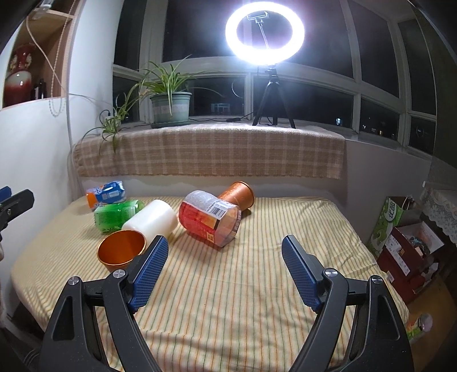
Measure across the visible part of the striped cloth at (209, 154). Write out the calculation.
Physical size ≈ 13.8 cm
Endpoints: (209, 124), (209, 175)
Size in pixels = 175 − 124 = 51 px
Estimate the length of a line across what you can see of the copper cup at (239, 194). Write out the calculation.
Physical size ≈ 6.8 cm
Endpoints: (228, 188), (253, 202)
Size in pixels = √((253 − 228)² + (202 − 188)²) = 29 px
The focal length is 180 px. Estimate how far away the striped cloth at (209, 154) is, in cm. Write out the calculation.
Distance from the camera = focal length × physical size ÷ size in pixels = 180 × 13.8 ÷ 51 = 48.7 cm
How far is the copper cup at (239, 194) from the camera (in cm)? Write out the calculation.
Distance from the camera = focal length × physical size ÷ size in pixels = 180 × 6.8 ÷ 29 = 42.2 cm
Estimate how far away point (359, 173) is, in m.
0.458
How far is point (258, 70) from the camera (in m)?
0.945
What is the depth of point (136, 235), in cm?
22.0
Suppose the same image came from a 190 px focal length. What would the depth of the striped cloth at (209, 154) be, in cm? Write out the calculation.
Distance from the camera = focal length × physical size ÷ size in pixels = 190 × 13.8 ÷ 51 = 51.4 cm
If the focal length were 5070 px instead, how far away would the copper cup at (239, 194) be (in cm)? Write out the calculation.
Distance from the camera = focal length × physical size ÷ size in pixels = 5070 × 6.8 ÷ 29 = 1188.8 cm
